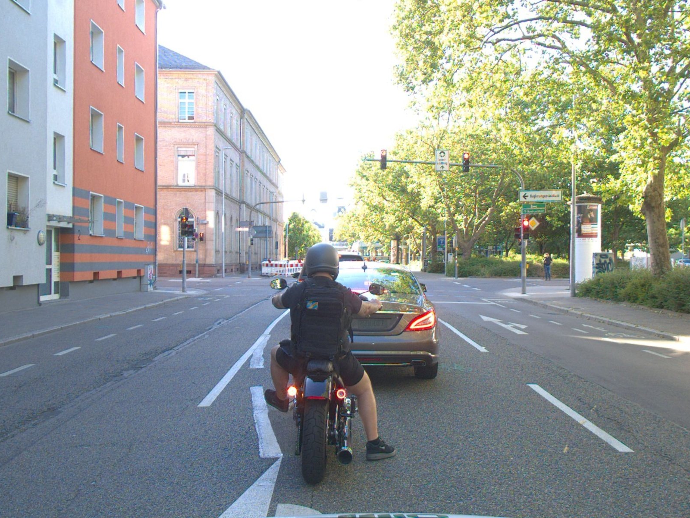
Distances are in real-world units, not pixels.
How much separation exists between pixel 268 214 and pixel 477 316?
61.5m

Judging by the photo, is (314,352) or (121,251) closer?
(314,352)

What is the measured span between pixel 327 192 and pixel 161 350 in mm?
40632

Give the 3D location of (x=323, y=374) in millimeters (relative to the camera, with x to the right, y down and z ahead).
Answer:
(-144, 720, 4590)

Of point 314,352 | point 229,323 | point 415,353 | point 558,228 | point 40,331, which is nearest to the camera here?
point 314,352

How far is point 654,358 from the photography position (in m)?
11.2

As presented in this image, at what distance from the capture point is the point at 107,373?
31.5ft

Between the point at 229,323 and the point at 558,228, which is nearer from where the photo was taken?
the point at 229,323

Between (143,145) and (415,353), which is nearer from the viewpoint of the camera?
(415,353)

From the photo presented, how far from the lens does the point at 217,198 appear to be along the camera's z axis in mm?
49587

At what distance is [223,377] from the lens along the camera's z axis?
29.6 ft

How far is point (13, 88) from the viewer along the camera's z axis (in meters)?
18.6

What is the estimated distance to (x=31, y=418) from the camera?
6.94 m

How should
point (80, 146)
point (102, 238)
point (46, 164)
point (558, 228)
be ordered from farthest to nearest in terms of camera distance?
point (558, 228), point (102, 238), point (80, 146), point (46, 164)

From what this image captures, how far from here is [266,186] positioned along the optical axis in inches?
3097

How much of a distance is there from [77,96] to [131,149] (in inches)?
225

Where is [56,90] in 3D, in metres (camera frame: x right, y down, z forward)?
(-8.50, -4.72, 20.64)

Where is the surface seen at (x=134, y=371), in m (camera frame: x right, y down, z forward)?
(-2.91, 1.48, 9.67)

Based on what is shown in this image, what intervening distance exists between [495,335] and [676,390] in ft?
19.4

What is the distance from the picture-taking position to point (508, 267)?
172ft

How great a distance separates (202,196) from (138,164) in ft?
61.6

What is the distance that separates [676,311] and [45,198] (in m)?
17.6

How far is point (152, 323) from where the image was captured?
16.6m
